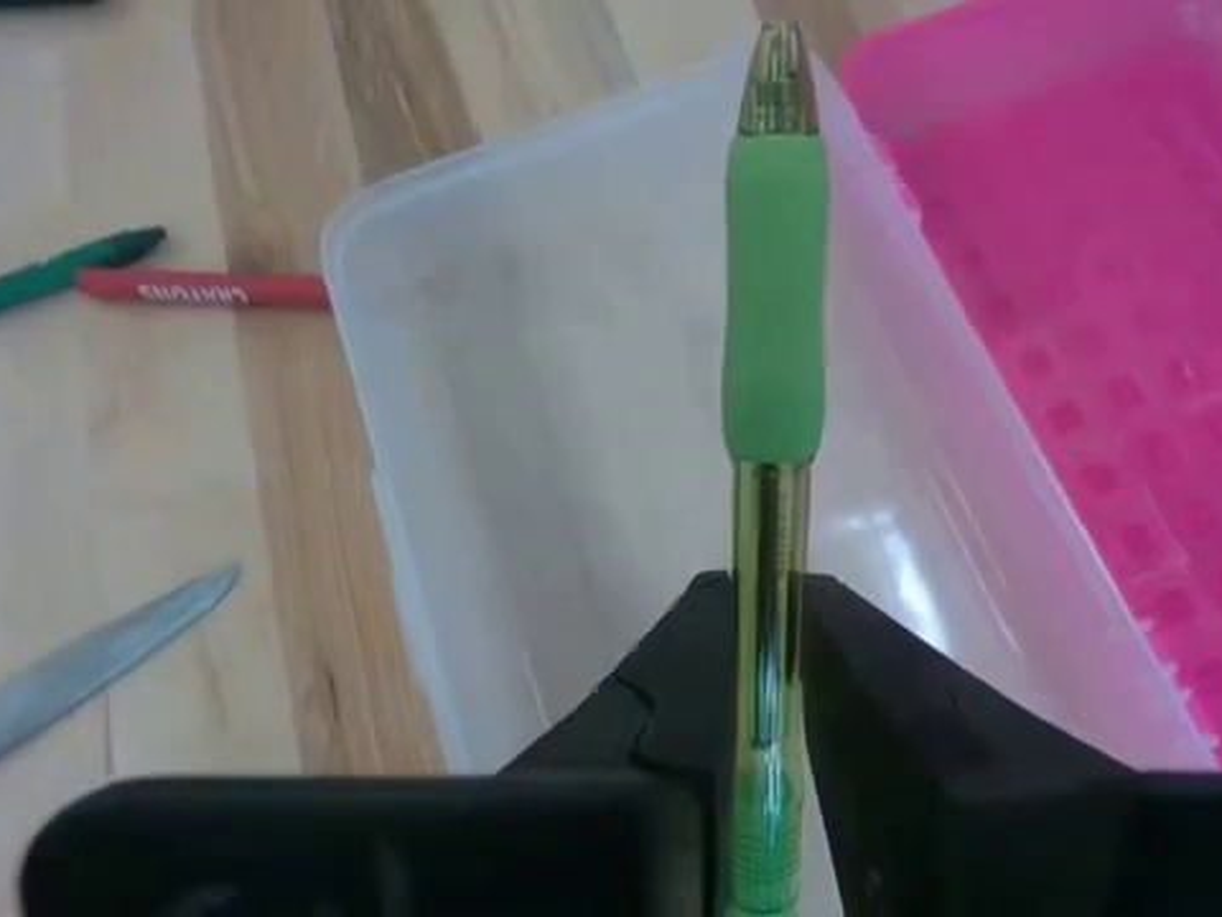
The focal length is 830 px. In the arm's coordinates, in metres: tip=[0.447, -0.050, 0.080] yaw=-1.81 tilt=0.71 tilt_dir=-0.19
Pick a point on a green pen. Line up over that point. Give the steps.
Green pen: pixel (767, 284)
Spot straight below the gripper: (763, 607)
Offset right in the image ≈ 0.000 m
Offset up in the image ≈ 0.029 m
Image right, in the arm's axes = (cos(yaw), sin(yaw)) = (cos(-1.81), sin(-1.81)) = (-0.237, -0.972)
Image up, in the arm's axes = (-sin(yaw), cos(yaw)) = (0.972, -0.237)
Move = offset right × image right + offset up × image up = 0.000 × (-0.237, -0.972) + 0.029 × (0.972, -0.237) = (0.028, -0.007) m
Goal = tip + move = (0.447, -0.050) + (0.028, -0.007) = (0.475, -0.057) m
Length of the move = √(0.028² + (-0.007)²) = 0.029 m
Lined up to begin with (within 0.02 m)? 0.029 ≥ 0.02, so no
